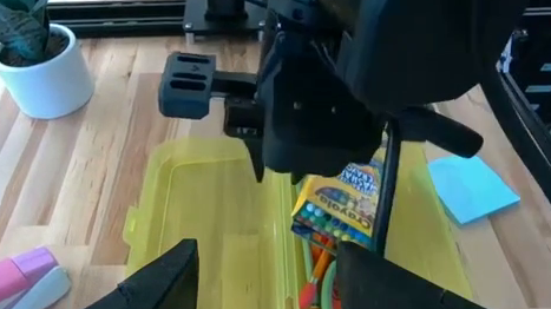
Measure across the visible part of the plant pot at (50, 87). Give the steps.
True size: about 9.4 cm
Edges: (7, 88), (83, 58)
Apparent size = sqrt((83 - 7)^2 + (88 - 58)^2) = 82 px
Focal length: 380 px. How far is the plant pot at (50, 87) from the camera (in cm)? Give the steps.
Depth = focal length * true size / apparent size = 380 * 9.4 / 82 = 43.6 cm
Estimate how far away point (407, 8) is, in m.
0.118
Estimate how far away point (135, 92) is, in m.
0.502
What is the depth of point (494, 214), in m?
0.376
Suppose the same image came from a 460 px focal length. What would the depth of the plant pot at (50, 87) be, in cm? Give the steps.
Depth = focal length * true size / apparent size = 460 * 9.4 / 82 = 52.7 cm
